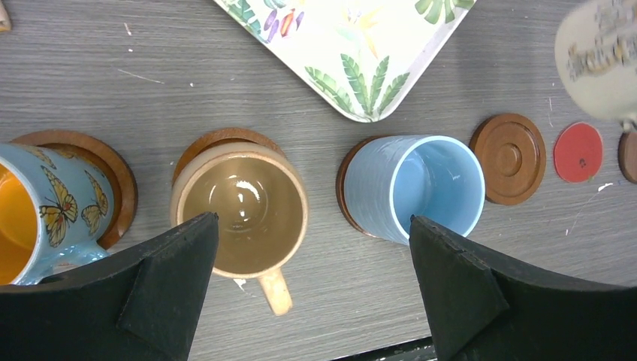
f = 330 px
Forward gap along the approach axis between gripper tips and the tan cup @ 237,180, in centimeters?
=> Approximately 10.4 cm.
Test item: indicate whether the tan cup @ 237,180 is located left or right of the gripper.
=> I'm going with left.
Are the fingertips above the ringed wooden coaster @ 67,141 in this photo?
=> No.
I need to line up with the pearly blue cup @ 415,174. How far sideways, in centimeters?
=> Something like 10.4 cm to the right.
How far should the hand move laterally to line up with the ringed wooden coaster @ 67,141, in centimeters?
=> Approximately 19.9 cm to the left.
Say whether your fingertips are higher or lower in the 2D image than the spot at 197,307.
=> The fingertips are higher in the 2D image.
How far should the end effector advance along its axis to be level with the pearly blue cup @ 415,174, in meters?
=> 0.144 m from the fingertips.
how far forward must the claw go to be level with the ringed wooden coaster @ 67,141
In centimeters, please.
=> The ringed wooden coaster @ 67,141 is 10.9 cm ahead.
